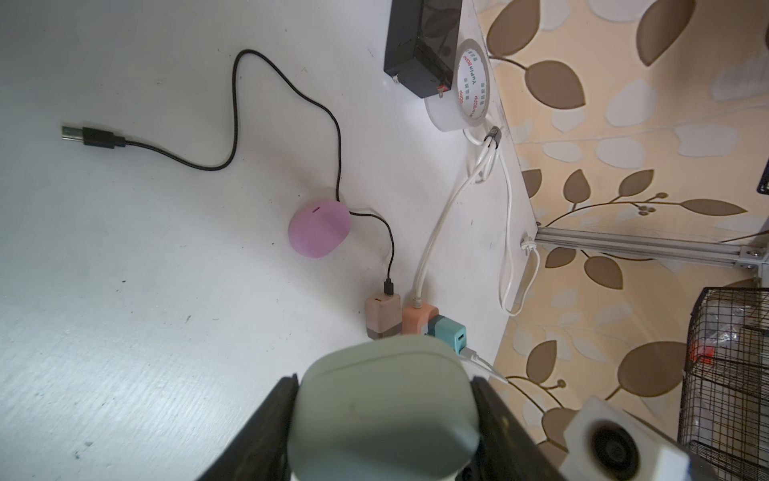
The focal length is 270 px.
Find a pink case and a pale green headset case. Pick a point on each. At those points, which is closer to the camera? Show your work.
Pink case: pixel (320, 228), depth ≈ 23.5 cm
Pale green headset case: pixel (385, 412), depth ≈ 7.0 cm
Comparison: 7.0 < 23.5
Answer: pale green headset case
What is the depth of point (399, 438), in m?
0.070
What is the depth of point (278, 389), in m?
0.085
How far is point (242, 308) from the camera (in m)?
0.222
